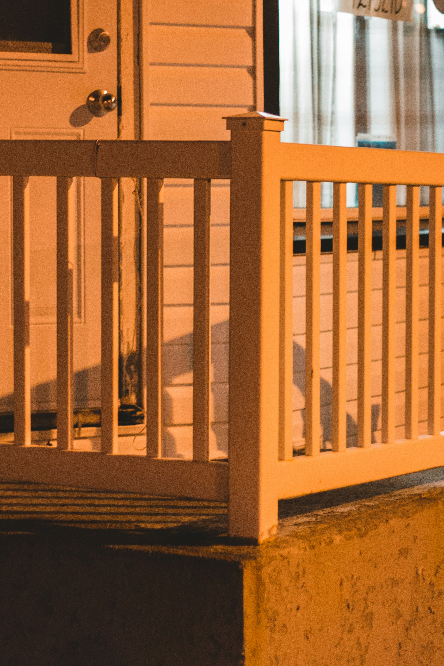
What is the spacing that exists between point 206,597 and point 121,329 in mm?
1519

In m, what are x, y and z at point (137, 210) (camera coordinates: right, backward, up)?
(-0.29, -4.47, 0.42)

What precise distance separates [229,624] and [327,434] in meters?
2.17

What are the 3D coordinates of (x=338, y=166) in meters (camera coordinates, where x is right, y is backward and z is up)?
(0.30, -3.36, 0.43)

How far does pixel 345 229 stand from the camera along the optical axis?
3.49 metres

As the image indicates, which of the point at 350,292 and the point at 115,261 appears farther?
the point at 350,292

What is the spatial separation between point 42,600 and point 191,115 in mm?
1871

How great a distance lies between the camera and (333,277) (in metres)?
3.49

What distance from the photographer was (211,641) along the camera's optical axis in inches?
122

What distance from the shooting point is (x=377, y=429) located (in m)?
4.92

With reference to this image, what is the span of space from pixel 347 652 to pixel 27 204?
1548 millimetres

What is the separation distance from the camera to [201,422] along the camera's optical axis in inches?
129

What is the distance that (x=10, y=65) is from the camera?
4.22 metres

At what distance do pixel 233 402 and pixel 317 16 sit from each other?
2476 millimetres

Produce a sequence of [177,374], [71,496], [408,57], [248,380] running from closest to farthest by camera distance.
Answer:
[248,380], [71,496], [177,374], [408,57]

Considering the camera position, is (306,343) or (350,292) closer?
(306,343)

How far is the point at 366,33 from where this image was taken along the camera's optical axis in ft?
17.7

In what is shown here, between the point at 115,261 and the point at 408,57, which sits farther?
the point at 408,57

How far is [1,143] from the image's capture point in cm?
347

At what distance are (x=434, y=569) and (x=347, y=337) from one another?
1528 millimetres

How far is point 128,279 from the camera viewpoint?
4476 mm

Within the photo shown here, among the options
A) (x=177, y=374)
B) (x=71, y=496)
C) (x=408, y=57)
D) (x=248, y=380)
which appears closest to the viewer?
(x=248, y=380)

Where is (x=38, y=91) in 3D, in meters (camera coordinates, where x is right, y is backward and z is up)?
(-0.60, -4.27, 0.79)
